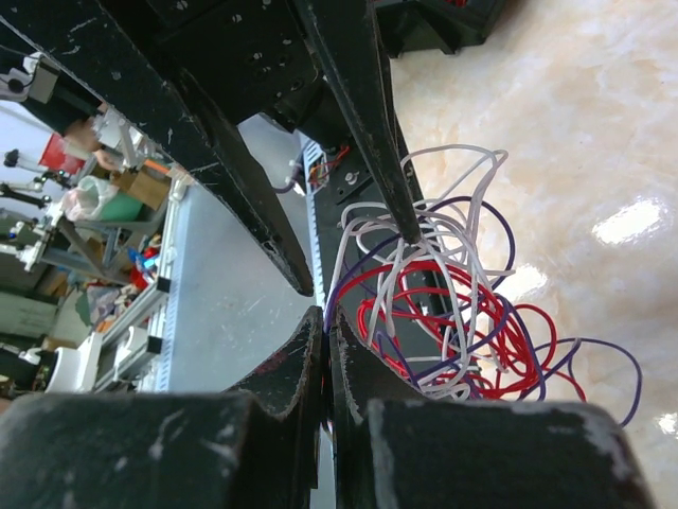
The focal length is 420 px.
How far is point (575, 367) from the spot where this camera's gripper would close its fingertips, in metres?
0.174

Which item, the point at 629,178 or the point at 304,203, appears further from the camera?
the point at 304,203

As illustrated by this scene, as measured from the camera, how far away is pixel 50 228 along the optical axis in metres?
2.806

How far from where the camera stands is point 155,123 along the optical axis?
111mm

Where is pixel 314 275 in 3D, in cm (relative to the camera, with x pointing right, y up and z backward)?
(-2.7, -1.9, -45.3)

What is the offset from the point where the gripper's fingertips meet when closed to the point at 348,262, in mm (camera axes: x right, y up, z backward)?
(13, 16, -266)

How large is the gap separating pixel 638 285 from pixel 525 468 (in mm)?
253

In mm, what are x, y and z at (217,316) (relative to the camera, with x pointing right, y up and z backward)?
(-172, -83, -589)

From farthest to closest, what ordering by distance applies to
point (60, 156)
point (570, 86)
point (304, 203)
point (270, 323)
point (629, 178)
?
1. point (60, 156)
2. point (304, 203)
3. point (270, 323)
4. point (570, 86)
5. point (629, 178)

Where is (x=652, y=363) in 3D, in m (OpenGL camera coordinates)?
(0.164, -0.055, -0.214)

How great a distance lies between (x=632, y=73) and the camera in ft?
0.896

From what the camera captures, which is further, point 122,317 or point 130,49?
point 122,317

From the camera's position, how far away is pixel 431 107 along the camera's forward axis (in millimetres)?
411

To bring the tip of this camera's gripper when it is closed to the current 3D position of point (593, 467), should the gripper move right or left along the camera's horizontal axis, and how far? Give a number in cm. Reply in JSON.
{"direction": "right", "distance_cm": 2.3}

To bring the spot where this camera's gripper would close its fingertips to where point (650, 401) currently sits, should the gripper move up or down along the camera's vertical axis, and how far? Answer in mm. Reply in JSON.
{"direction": "down", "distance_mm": 53}

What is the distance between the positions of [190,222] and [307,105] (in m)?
0.461

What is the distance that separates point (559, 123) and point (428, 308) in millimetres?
167

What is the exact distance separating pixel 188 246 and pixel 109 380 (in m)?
0.296

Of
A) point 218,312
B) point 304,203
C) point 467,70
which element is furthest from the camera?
point 218,312

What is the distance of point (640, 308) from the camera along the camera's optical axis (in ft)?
0.742

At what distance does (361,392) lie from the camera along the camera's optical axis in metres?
0.075

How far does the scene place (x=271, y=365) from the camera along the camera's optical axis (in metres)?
0.092

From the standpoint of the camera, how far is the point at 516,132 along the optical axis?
1.074 ft

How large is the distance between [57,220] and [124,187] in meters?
0.851

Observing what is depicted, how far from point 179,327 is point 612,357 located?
0.613 meters

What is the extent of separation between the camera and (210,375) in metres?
0.546

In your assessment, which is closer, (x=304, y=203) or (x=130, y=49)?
(x=130, y=49)
